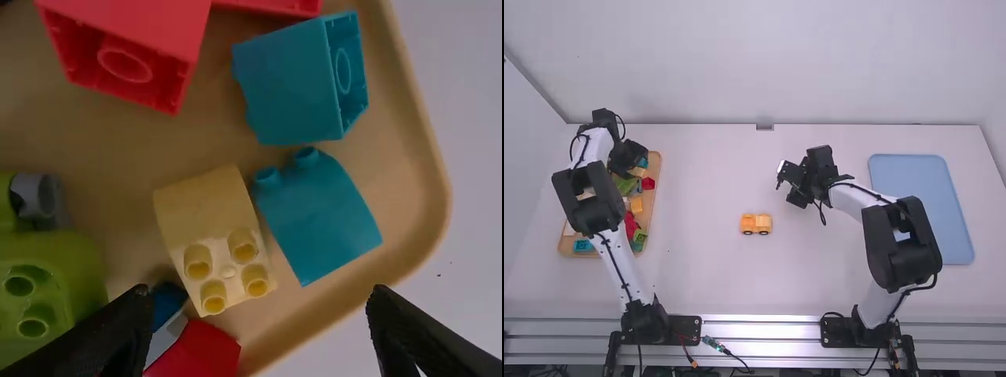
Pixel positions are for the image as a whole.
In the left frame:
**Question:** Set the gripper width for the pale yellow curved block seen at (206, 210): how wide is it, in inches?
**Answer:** ~1.2 inches

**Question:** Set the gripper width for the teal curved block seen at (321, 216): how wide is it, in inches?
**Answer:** ~1.3 inches

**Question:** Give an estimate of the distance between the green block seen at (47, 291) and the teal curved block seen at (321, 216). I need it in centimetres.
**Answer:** ~8.4 centimetres

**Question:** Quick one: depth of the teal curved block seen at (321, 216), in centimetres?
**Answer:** ~10.2 centimetres

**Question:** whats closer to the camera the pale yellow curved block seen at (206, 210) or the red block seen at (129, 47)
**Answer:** the red block

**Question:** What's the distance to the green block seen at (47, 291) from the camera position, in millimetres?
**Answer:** ~85 millimetres

